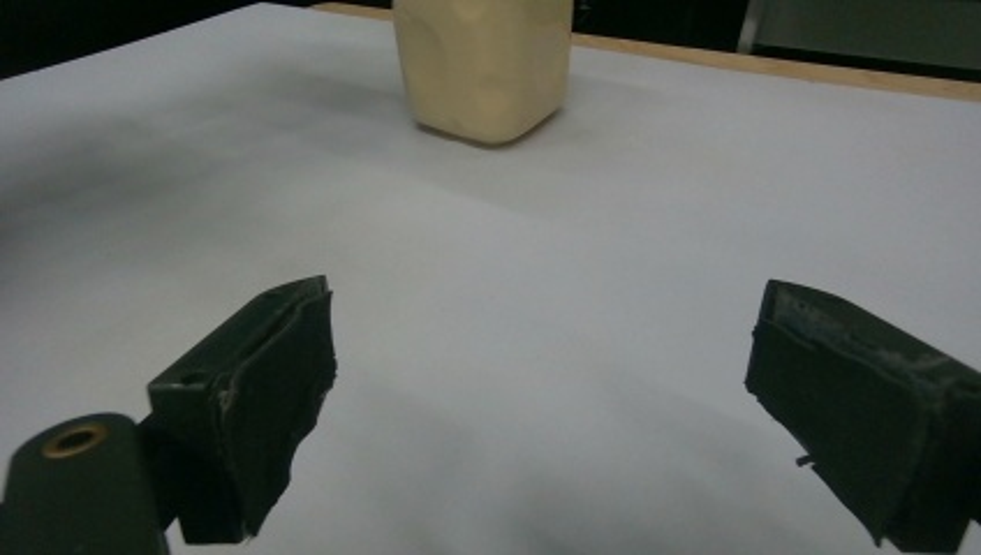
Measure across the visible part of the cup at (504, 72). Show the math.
True size: about 9.9 cm
Edges: (401, 72), (568, 72)
Size in the image = 568 - 401 = 167 px
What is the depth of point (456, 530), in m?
0.137
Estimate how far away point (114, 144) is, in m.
0.333
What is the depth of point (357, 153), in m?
0.302
